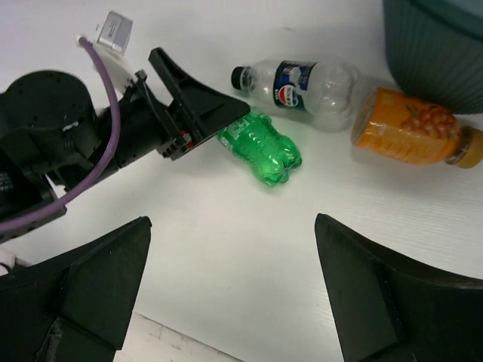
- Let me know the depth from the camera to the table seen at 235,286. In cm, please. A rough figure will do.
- 41 centimeters
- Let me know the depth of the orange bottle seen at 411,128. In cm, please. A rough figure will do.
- 27 centimeters
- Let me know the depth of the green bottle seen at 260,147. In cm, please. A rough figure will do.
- 34 centimeters
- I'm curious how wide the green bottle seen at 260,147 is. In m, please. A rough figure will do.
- 0.05 meters
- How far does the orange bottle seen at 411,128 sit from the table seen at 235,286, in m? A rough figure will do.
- 0.29 meters
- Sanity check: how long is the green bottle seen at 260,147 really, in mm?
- 87 millimeters
